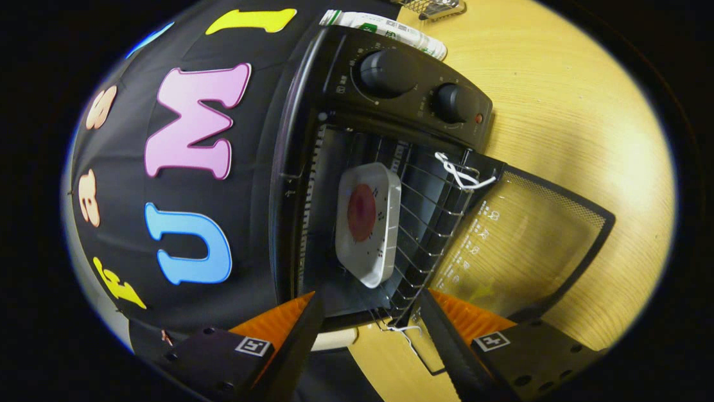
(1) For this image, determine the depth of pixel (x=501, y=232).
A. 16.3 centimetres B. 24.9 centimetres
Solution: A. 16.3 centimetres
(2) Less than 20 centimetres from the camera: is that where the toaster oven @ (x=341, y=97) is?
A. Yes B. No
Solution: A. Yes
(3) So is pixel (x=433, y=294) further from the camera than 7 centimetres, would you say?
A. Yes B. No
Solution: A. Yes
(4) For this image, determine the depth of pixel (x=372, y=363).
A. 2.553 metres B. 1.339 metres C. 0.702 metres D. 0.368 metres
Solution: D. 0.368 metres
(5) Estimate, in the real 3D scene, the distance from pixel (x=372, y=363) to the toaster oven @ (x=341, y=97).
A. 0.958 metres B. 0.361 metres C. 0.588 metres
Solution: C. 0.588 metres
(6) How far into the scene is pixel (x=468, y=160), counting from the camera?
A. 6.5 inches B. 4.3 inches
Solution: A. 6.5 inches
